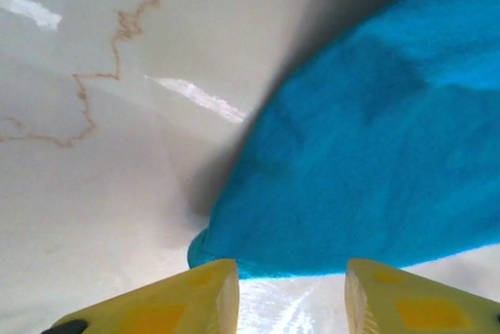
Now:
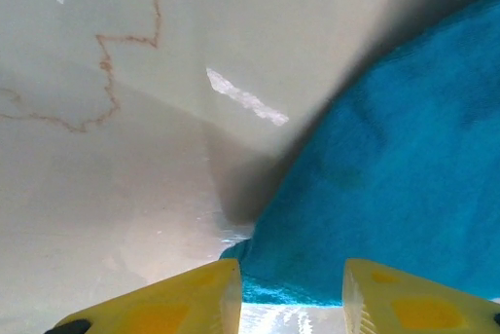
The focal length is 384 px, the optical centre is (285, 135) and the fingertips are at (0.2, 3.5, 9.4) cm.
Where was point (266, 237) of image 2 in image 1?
[219, 223]
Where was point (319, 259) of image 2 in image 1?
[264, 237]
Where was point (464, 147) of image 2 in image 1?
[372, 140]
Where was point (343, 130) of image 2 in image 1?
[270, 133]
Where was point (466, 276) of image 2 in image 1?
[388, 246]
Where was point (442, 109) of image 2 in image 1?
[346, 111]
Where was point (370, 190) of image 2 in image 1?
[299, 179]
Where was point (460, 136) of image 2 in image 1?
[367, 132]
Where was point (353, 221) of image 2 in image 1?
[289, 205]
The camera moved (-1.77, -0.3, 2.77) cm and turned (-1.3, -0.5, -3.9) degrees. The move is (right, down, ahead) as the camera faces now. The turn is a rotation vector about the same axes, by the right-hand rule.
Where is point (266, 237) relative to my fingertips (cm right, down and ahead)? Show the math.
Match in image 1: (219, 223)
Lens distortion: small
With the camera's turn undone = (219, 223) rotated by (1.3, 0.5, 3.9) degrees = (217, 209)
Shift in x = 217 - 266 = -49 px
Pixels from centre = 217 - 285 = -68 px
Depth = (focal length * move right - pixels from centre * move ahead) / shift = (384 * (-1.77) - (-68) * 2.77) / (-49) = (-679.68 - (-188.36)) / (-49) = -491.32 / (-49) = 10.0 cm
Right of the camera = (x - centre x) * depth / focal length = (266 - 285) * 10.0 / 384 = -0.5 cm
Down from the camera = (y - centre y) * depth / focal length = (237 - 135) * 10.0 / 384 = 2.7 cm
Offset = (right, down, depth) - fingertips = (-0.5, 2.7, 10.0) - (0.2, 3.5, 9.4) = (-0.7, -0.8, 0.6) cm
Between the fingers? maybe
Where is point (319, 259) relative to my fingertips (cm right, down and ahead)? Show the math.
Match in image 1: (264, 237)
Lens distortion: small
With the camera's turn undone = (264, 237) rotated by (1.3, 0.5, 3.9) degrees = (261, 226)
Shift in x = 261 - 319 = -58 px
Pixels from centre = 261 - 285 = -24 px
Depth = (focal length * move right - pixels from centre * move ahead) / shift = (384 * (-1.77) - (-24) * 2.77) / (-58) = (-679.68 - (-66.48)) / (-58) = -613.2 / (-58) = 10.6 cm
Right of the camera = (x - centre x) * depth / focal length = (319 - 285) * 10.6 / 384 = 0.9 cm
Down from the camera = (y - centre y) * depth / focal length = (259 - 135) * 10.6 / 384 = 3.4 cm
Offset = (right, down, depth) - fingertips = (0.9, 3.4, 10.6) - (0.2, 3.5, 9.4) = (0.7, -0.1, 1.2) cm
Between the fingers? maybe
